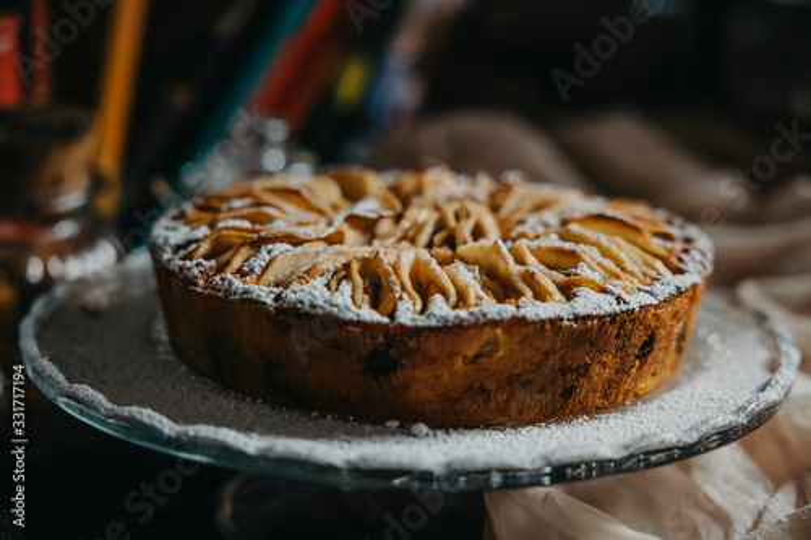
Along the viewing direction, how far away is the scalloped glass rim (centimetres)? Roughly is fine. 48 cm.
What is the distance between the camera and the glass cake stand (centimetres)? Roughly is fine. 49 cm.
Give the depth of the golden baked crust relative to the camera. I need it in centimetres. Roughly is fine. 54 cm.
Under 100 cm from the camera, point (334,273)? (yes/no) Yes.
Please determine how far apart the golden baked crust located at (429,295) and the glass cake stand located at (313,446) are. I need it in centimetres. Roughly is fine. 9 cm.
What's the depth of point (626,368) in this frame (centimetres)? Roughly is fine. 55 cm.
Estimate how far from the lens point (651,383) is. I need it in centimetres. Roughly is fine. 57 cm.
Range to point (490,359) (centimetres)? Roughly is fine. 52 cm.
